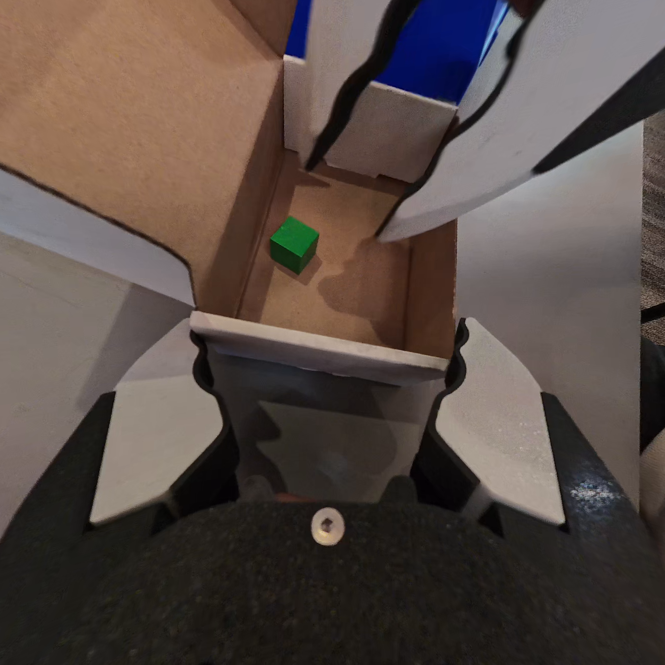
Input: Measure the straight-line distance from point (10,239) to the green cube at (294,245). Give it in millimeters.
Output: That's roughly 153 mm.
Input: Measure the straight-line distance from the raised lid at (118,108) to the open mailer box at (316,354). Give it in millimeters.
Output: That's roughly 109 mm.
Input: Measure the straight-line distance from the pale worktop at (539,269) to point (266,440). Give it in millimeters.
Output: That's roughly 222 mm.
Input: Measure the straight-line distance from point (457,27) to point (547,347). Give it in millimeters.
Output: That's roughly 209 mm.
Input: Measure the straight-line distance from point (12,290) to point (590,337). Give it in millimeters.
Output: That's roughly 348 mm.
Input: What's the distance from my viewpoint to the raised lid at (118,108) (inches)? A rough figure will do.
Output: That's 4 in.
